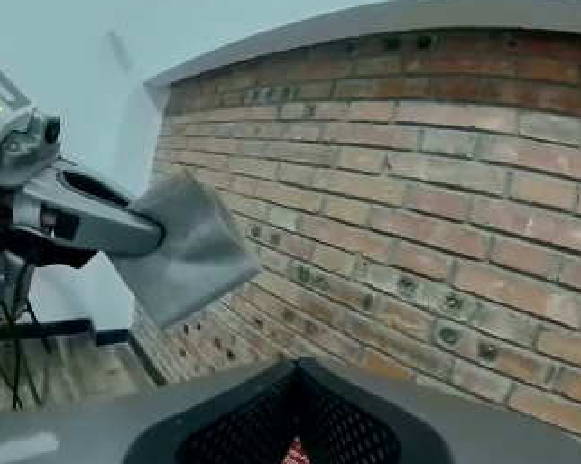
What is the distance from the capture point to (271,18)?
578mm

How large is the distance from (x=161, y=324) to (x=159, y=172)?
122.9 centimetres

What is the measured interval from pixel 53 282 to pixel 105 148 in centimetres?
77.6

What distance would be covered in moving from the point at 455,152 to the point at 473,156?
35mm

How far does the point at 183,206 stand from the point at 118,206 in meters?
0.049

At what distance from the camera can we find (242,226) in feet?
2.699

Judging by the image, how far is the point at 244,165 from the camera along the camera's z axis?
0.836m

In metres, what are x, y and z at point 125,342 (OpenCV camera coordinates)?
(-0.992, 0.657, 1.437)

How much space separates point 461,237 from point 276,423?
1.561 ft

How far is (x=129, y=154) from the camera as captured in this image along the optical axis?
123.7 cm

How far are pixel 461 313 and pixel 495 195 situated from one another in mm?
221

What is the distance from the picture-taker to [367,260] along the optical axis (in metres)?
0.561

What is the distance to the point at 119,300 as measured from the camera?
1396 millimetres

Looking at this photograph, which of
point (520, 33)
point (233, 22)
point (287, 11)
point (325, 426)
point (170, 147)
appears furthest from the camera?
point (170, 147)

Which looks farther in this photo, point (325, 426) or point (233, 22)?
point (233, 22)

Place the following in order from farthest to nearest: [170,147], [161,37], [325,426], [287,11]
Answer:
[170,147], [161,37], [287,11], [325,426]

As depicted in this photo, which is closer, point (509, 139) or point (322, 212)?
point (509, 139)

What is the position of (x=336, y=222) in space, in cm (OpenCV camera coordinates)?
(10.5, -2.1, 61.6)

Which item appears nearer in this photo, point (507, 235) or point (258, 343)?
point (507, 235)

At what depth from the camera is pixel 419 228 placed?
495mm

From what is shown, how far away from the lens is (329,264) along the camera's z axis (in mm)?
621

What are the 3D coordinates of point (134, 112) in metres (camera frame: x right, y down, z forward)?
(-0.788, -0.596, 1.208)

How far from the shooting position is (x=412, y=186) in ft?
1.662
